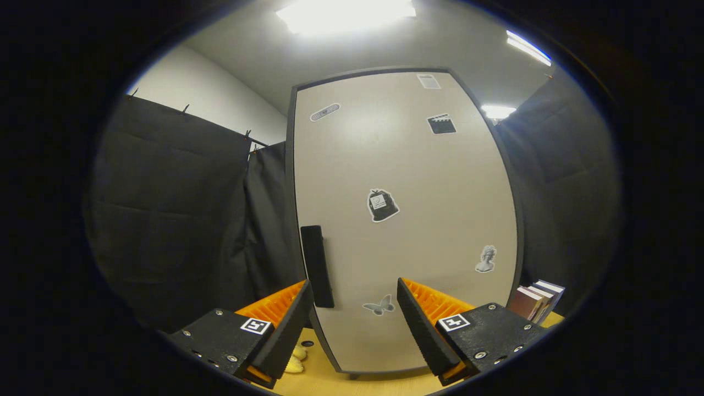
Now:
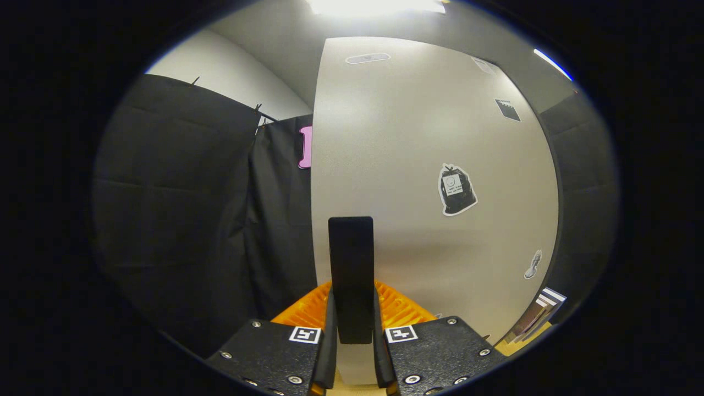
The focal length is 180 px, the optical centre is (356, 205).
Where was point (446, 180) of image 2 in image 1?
[372, 199]
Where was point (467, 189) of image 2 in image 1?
[390, 203]
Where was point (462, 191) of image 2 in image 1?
[386, 205]
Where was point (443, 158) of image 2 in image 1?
[374, 182]
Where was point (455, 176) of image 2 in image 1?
[380, 196]
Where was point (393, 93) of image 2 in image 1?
[338, 139]
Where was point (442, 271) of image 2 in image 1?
[378, 265]
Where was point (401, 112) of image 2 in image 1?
[342, 154]
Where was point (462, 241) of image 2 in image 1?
[391, 243]
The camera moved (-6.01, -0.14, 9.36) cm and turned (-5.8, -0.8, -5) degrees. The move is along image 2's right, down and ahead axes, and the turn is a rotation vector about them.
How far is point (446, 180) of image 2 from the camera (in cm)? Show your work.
Match in image 1: (372, 199)
Lens distortion: too large to triangulate
Depth ~ 16.4 cm
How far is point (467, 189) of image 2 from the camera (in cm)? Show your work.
Match in image 1: (390, 203)
Lens distortion: too large to triangulate
Depth ~ 16.2 cm
